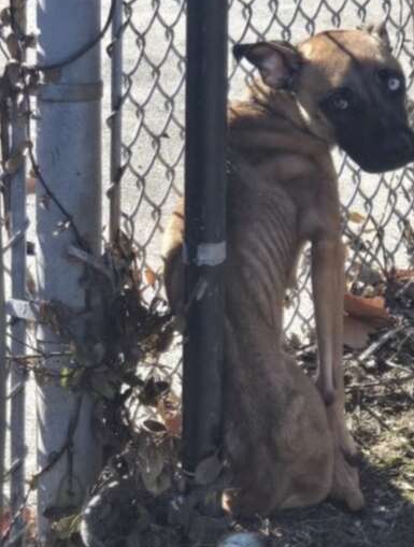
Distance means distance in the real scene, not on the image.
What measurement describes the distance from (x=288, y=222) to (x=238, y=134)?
0.28 metres

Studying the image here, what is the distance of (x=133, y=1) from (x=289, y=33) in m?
0.71

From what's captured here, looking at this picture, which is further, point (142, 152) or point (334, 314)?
point (142, 152)

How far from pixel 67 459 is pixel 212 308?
0.48 meters

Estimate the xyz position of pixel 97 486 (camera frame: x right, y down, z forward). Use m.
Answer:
(-0.24, 0.47, 3.61)

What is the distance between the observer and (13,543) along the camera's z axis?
369cm

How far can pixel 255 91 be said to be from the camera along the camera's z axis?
13.8 feet

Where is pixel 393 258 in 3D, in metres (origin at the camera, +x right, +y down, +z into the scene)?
(0.56, -0.05, 5.01)

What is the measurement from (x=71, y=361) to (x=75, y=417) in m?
0.13

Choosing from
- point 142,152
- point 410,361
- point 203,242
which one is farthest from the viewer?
point 142,152

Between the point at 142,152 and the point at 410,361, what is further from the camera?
the point at 142,152

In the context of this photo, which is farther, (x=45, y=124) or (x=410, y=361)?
(x=410, y=361)

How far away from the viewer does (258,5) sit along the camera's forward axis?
1054 cm

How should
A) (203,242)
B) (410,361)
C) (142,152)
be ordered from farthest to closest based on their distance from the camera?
(142,152)
(410,361)
(203,242)

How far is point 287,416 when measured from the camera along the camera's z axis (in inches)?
147

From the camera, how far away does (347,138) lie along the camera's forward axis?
4.05 metres

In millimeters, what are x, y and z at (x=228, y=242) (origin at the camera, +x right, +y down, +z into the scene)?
(50, -72, 3834)

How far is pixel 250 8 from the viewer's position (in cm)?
460

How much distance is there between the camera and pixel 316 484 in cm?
375

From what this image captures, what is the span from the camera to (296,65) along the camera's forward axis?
13.5 ft

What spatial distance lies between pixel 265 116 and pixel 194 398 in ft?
2.84

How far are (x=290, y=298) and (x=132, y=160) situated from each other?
124 inches

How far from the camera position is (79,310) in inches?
140
